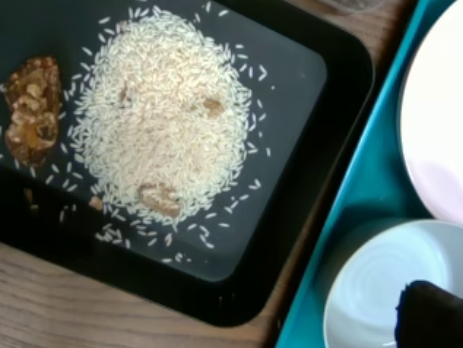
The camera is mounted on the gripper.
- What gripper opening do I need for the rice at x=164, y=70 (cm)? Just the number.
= 10.6
